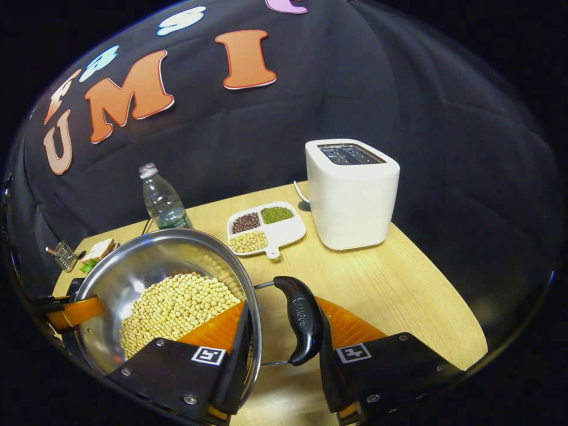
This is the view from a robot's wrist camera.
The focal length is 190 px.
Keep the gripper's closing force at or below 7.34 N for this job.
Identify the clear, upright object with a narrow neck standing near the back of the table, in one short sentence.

It is a transparent bottle.

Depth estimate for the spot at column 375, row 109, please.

I'd say 52.8 cm.

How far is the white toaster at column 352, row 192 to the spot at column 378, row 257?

Around 13.6 cm.

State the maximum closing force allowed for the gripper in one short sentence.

The maximum closing force allowed is 7.34 N.

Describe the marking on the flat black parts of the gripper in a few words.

Black-and-white square fiducial markers

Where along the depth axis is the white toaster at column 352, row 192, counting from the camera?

Around 23.4 cm.

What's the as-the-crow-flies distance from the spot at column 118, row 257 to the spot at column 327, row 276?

Estimated: 29.7 cm.

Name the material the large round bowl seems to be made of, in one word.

Metal

